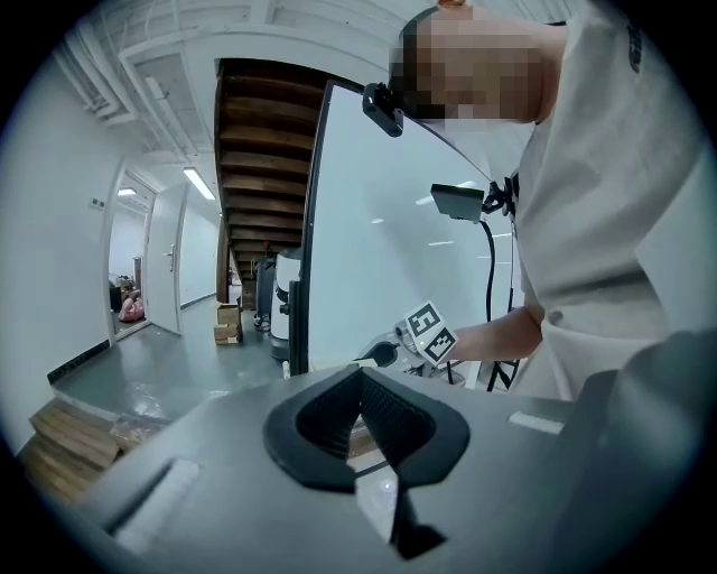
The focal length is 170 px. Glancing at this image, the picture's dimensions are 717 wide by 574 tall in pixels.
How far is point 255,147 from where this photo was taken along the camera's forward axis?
1250mm

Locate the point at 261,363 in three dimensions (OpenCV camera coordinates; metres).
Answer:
(-0.896, 0.729, 1.370)

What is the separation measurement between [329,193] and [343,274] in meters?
0.177

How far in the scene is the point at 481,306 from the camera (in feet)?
2.153

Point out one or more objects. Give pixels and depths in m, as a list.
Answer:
- dark staircase [264, 168]: 1.401 m

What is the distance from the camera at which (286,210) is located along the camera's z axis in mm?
1911

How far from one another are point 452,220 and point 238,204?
7.267 ft

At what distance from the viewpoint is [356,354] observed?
39.4cm

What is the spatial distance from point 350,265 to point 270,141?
1.713 m

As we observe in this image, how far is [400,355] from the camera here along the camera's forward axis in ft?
0.978

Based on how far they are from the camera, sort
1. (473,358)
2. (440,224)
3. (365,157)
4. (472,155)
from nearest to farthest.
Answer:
(473,358) → (365,157) → (440,224) → (472,155)

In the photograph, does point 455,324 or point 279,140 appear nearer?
point 455,324

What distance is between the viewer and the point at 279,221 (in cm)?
208.2

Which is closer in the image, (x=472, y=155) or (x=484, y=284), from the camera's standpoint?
(x=484, y=284)

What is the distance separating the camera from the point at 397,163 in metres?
0.397

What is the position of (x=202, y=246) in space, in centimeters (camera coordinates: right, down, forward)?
(-346.9, -88.6, 293.0)

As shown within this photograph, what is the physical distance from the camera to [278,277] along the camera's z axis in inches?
58.60

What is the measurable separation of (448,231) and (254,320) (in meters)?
2.552
